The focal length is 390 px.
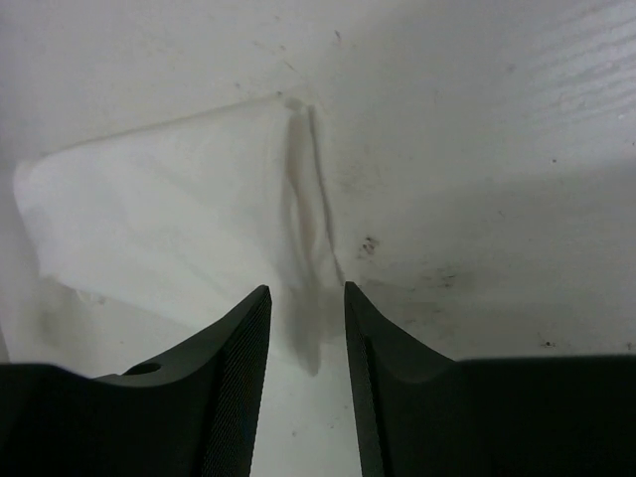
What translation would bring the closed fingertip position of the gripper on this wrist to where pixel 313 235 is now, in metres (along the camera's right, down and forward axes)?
(0.002, -0.022, 0.019)

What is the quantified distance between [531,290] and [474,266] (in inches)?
0.71

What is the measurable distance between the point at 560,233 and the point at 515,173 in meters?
0.02

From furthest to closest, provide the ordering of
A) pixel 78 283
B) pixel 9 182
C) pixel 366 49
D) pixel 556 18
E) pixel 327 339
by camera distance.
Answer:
pixel 9 182 → pixel 78 283 → pixel 327 339 → pixel 366 49 → pixel 556 18

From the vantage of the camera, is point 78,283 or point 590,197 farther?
point 78,283

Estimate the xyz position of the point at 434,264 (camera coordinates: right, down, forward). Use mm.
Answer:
(40, 8, 136)

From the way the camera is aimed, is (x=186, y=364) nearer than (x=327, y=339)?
Yes

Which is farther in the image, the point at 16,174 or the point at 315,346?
the point at 16,174

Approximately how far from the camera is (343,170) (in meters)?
0.15

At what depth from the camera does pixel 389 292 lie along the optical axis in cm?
15.0

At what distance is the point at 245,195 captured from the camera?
0.625 ft

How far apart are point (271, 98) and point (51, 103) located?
26.1 centimetres

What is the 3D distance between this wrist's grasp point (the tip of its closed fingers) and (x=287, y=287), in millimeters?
37

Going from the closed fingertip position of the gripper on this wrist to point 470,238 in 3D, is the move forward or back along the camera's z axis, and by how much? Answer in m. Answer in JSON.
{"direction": "back", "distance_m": 0.022}

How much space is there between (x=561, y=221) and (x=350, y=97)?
0.08 meters

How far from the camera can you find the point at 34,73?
33.3 cm

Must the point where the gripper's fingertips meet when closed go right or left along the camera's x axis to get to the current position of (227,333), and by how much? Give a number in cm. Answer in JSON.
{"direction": "left", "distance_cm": 2.0}

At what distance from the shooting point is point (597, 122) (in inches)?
3.94

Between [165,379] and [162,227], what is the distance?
196mm

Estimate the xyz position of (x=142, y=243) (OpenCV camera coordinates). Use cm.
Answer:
(-12.2, 0.1, 26.8)

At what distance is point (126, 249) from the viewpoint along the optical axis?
0.934ft

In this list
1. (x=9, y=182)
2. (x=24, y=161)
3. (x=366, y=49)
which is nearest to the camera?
(x=366, y=49)

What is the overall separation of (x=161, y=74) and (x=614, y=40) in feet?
0.68

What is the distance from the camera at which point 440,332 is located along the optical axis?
0.14m

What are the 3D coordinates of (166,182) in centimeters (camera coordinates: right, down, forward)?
(-9.2, -3.6, 23.4)

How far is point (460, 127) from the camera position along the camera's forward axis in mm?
122

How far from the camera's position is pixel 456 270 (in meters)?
0.13
